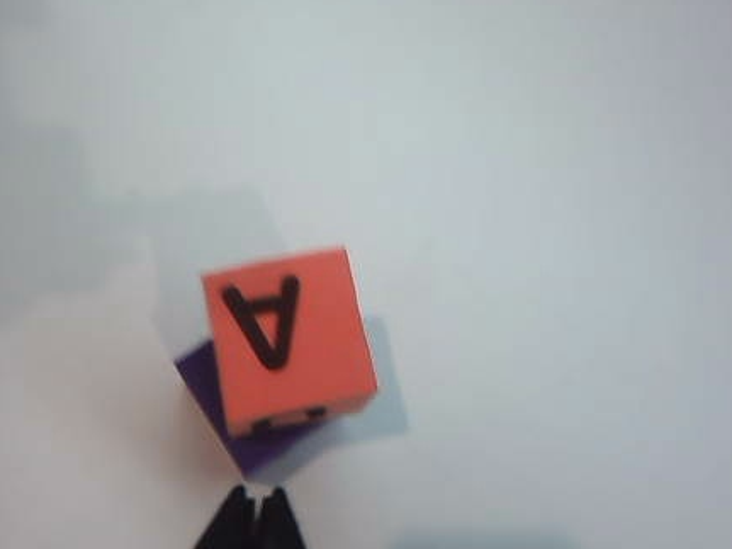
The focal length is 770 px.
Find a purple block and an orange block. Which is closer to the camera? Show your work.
Purple block: at (252, 451), depth ≈ 31.6 cm
Orange block: at (294, 357), depth ≈ 25.1 cm
Depths: 25.1 < 31.6
Answer: orange block
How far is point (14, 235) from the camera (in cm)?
35.7
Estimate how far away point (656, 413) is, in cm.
35.8
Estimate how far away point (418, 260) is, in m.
0.371
